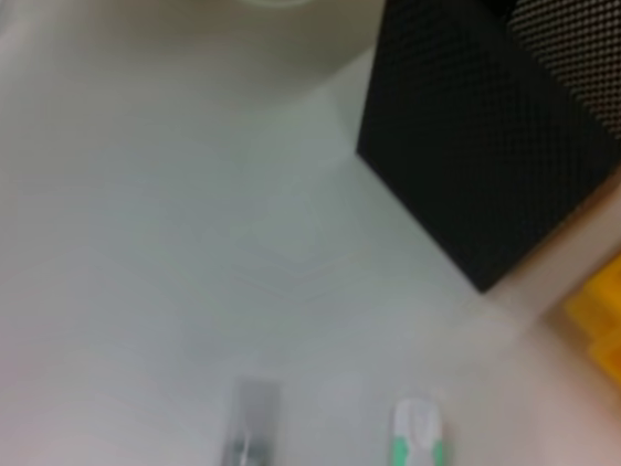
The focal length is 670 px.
Q1. Give the depth of point column 249, row 322 relative to the camera. (Unit: inches) Roughly is fine. Return JSON.
A1. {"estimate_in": 9}

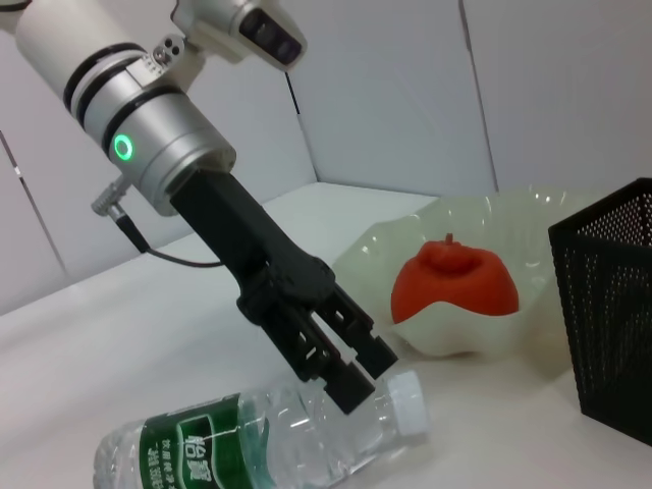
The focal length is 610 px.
Q2. Give the depth of point column 100, row 248 relative to the camera. (Unit: inches) Roughly is fine. Return JSON.
A2. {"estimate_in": 34}

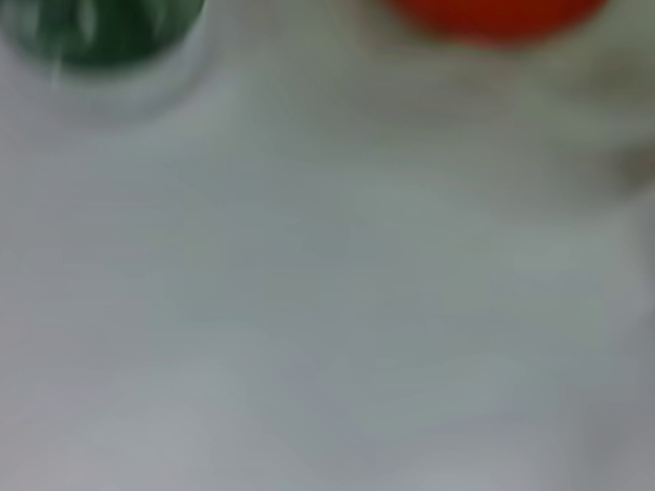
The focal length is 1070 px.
Q3. Give the depth of point column 229, row 477 relative to the camera. (Unit: inches) Roughly is fine. Return JSON.
A3. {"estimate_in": 11}

